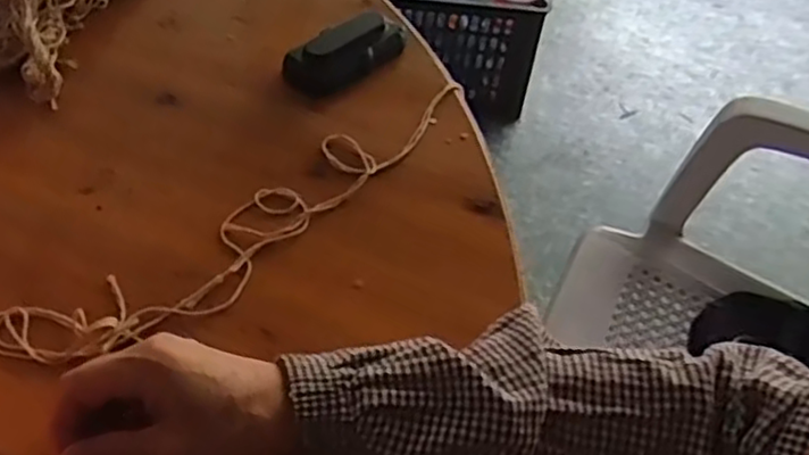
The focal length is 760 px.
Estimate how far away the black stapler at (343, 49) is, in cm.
61.9
